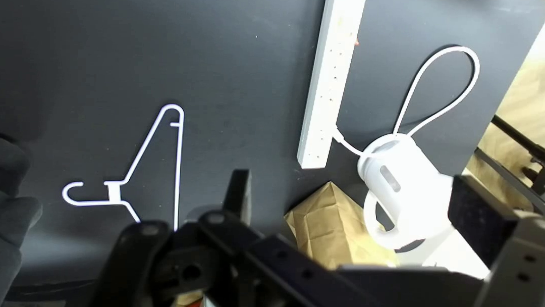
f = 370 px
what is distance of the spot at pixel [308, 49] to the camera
61.9 cm
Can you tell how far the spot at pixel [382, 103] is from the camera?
72.4 cm
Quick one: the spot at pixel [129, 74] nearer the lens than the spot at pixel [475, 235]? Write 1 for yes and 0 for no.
0
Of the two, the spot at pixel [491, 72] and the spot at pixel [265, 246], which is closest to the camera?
the spot at pixel [265, 246]
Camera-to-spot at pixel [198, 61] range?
59.1 cm
